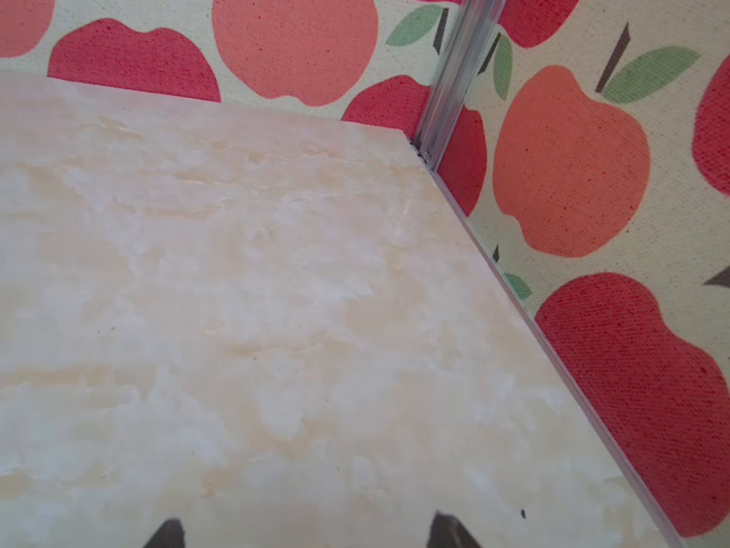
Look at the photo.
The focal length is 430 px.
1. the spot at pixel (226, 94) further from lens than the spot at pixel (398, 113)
no
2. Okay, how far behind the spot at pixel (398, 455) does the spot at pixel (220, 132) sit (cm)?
approximately 19 cm
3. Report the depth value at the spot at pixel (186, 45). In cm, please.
approximately 46 cm
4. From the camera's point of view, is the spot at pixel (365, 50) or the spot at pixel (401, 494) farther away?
the spot at pixel (365, 50)
